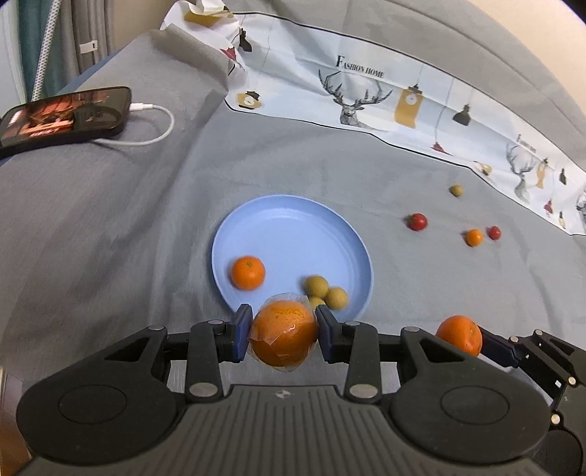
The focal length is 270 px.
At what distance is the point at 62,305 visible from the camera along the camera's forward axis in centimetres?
13.7

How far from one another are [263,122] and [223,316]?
375 millimetres

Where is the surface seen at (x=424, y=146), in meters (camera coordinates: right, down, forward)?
(0.337, -0.238, 0.571)

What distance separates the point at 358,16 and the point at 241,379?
69.5 cm

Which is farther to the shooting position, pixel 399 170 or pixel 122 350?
pixel 399 170

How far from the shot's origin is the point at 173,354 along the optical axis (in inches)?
3.53

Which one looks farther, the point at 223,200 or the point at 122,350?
the point at 223,200

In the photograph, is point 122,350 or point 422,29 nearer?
point 122,350

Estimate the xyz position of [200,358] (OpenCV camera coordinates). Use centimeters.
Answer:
(-2.6, 3.5, 7.5)

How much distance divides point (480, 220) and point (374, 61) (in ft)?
1.42

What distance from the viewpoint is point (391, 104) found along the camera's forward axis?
0.58 metres

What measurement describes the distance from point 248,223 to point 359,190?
0.21 m

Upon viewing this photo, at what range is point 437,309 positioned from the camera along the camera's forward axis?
13.79 inches

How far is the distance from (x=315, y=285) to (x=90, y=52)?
74.8 cm

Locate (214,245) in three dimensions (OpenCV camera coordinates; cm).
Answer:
(-8.1, 0.1, 30.0)

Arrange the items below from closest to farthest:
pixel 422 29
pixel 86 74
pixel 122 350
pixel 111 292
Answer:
1. pixel 122 350
2. pixel 111 292
3. pixel 86 74
4. pixel 422 29

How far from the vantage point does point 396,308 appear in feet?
1.11

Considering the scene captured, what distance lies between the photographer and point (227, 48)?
1.371ft

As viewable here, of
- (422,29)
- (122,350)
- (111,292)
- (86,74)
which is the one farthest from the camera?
(422,29)

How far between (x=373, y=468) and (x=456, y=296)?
16.83 inches

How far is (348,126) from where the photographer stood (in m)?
0.53

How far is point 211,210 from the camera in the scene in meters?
0.35

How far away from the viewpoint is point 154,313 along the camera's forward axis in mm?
265
